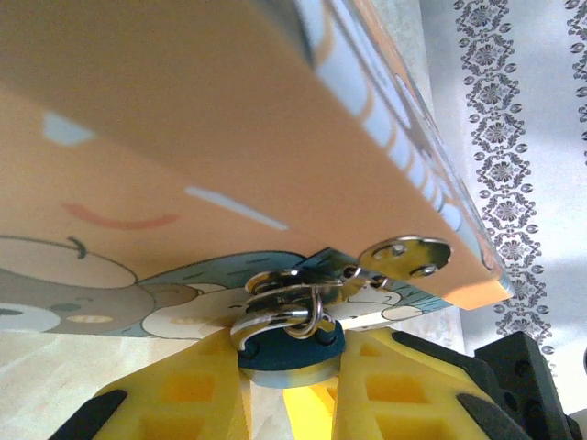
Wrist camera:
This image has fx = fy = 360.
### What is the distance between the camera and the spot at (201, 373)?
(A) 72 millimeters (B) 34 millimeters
A

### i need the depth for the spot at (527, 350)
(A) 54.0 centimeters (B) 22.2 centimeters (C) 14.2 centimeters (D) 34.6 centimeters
C

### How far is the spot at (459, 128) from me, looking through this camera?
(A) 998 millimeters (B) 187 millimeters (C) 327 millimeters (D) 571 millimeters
D

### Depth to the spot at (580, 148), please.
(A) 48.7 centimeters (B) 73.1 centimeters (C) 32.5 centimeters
A

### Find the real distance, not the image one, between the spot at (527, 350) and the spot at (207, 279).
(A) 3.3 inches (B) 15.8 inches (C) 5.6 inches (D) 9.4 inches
C

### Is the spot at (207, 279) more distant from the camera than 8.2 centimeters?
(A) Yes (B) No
B

